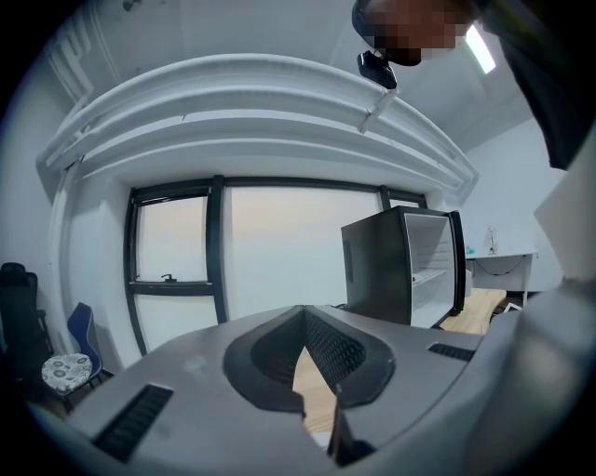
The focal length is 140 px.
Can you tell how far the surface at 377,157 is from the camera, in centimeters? I'd say 113.2 centimeters.
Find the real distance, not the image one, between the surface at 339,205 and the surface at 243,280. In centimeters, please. Somewhere around 107.2 centimeters.
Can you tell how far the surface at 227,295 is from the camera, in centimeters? Looks like 98.6 centimeters.
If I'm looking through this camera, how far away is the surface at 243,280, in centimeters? It's about 102.8 centimeters away.
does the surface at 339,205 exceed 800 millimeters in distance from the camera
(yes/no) yes
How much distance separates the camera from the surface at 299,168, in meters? Around 1.059 meters.
